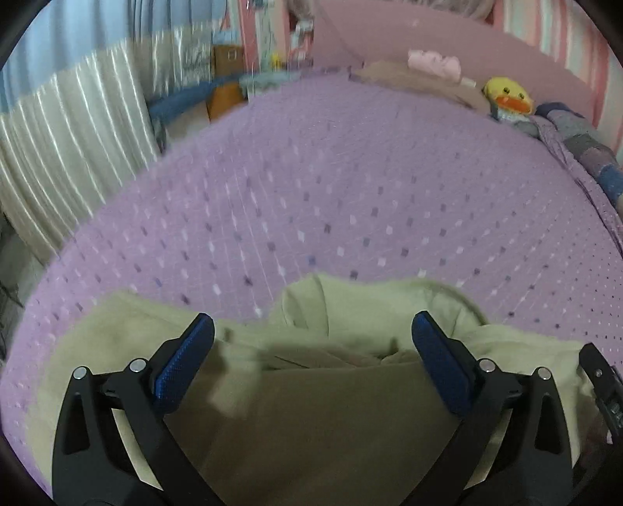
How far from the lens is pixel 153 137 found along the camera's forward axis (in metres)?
1.009

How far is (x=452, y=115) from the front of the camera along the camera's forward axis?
0.666 m

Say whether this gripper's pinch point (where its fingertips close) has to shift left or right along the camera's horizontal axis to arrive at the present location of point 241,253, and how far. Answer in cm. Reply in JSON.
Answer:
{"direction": "left", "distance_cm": 8.8}

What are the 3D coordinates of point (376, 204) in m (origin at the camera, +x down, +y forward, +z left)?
(-0.066, 0.352, -0.100)

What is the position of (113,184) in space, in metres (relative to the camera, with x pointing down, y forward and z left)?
(-0.328, 0.894, 1.005)

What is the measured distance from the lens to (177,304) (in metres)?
0.253

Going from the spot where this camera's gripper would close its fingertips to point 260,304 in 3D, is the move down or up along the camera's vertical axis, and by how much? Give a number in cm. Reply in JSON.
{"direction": "down", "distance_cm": 2.6}

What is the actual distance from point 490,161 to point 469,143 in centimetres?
9.1

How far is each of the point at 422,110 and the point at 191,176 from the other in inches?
29.45

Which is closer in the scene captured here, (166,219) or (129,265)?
(129,265)

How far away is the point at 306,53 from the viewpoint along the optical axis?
1.167 meters

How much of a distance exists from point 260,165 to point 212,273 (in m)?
0.243

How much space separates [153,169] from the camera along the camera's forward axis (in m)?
0.481

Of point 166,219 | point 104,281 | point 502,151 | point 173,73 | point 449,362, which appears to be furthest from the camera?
point 173,73

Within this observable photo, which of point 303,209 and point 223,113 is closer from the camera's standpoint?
point 303,209

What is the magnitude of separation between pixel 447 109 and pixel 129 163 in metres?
1.504

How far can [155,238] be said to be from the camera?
321 millimetres

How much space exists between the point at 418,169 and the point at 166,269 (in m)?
0.461

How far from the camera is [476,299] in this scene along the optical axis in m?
0.240

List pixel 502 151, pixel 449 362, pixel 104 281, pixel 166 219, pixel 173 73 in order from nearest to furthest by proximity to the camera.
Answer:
pixel 449 362 → pixel 104 281 → pixel 166 219 → pixel 502 151 → pixel 173 73

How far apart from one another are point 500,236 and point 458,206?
0.293 ft

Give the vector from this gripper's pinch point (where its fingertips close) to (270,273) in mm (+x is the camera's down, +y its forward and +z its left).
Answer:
(-5, 151, 47)

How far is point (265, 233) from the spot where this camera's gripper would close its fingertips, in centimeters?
20.9

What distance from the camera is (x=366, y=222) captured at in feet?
1.078

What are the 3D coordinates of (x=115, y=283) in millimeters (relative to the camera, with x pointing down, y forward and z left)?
(50, 262, 284)

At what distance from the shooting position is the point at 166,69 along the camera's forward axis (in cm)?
106.7

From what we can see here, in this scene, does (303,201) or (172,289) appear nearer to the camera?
(172,289)
